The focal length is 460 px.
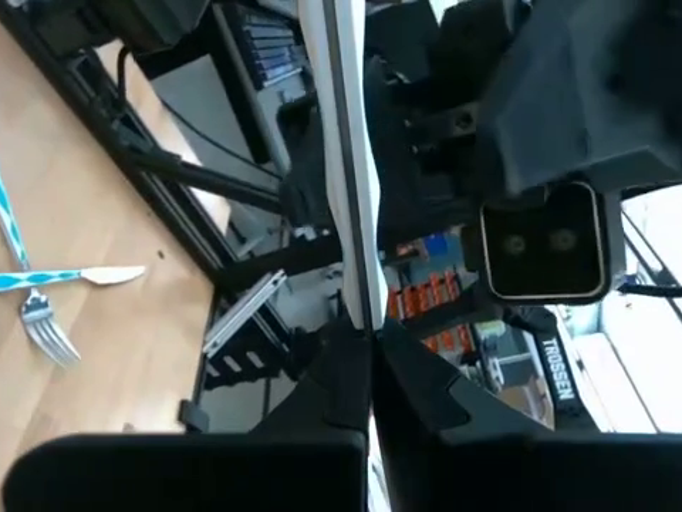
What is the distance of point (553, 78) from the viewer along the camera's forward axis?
110 millimetres

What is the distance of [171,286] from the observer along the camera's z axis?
1.826 ft

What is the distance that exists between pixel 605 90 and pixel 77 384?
423 mm

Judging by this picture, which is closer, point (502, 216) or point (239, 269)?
point (502, 216)

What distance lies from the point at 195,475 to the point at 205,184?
545 millimetres

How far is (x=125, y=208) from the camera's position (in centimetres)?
50.9

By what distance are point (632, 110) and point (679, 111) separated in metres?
0.01

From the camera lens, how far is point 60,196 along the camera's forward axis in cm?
42.0

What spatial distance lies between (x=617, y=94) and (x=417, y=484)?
4.23 inches

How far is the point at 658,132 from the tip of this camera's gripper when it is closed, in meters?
0.09

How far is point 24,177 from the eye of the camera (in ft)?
1.27

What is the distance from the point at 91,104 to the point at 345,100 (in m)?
0.49

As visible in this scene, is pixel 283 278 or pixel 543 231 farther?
pixel 283 278

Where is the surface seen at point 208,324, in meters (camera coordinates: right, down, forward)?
(-0.182, 0.094, 0.619)

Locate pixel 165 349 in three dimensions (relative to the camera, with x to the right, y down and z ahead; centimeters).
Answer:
(-20.1, 10.6, 51.5)

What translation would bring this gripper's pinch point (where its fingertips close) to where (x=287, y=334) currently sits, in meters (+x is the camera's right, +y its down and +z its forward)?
(-0.101, 0.121, 0.710)

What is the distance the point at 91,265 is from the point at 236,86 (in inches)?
21.65

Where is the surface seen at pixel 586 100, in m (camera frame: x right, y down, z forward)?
(0.061, -0.039, 0.117)

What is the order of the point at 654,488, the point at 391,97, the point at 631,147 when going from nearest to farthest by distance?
the point at 654,488
the point at 631,147
the point at 391,97

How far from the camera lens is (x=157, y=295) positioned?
524mm

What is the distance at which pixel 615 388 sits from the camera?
154.89 inches

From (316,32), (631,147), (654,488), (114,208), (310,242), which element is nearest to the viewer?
(654,488)

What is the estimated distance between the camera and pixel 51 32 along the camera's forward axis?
421 mm

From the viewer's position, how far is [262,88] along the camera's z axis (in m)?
0.88

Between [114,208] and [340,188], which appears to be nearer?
[340,188]

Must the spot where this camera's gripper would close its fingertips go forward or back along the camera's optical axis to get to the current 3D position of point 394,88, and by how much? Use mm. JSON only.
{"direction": "forward", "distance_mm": 63}

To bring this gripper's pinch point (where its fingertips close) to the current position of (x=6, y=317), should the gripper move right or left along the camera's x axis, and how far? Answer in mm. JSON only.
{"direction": "left", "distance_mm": 260}
